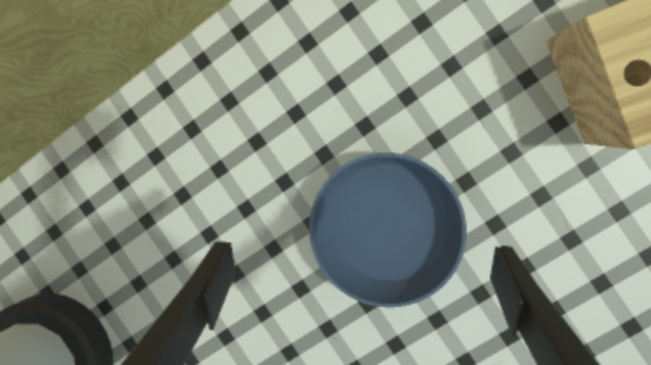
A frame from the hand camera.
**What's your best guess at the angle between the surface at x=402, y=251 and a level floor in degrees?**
Approximately 0 deg.

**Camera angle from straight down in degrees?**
Approximately 13 deg.

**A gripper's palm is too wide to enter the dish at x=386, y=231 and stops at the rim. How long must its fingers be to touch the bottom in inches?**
Approximately 0.9 inches.

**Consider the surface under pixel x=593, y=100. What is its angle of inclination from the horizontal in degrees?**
Approximately 90 deg.

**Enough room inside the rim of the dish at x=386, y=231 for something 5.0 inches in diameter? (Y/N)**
N.

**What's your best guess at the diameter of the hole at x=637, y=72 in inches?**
Approximately 0.5 inches.

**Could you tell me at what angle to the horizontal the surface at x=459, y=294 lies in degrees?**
Approximately 0 deg.

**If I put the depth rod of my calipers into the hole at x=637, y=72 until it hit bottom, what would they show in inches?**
Approximately 0.5 inches.

